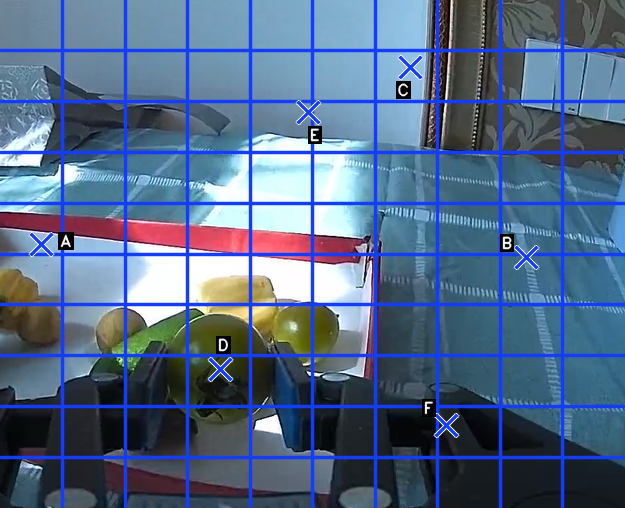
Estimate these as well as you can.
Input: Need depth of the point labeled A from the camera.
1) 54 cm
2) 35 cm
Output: 2)
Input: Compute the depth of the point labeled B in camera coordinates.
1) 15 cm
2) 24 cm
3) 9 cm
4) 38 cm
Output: 4)
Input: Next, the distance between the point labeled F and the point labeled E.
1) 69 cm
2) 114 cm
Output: 1)
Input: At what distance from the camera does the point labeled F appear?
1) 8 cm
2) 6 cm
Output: 1)
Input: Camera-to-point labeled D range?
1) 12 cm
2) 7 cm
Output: 1)
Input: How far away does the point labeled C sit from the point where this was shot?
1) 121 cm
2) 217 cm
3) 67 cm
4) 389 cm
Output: 3)
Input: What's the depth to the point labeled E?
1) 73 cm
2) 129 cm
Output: 1)
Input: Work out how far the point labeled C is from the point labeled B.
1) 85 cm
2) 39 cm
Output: 2)
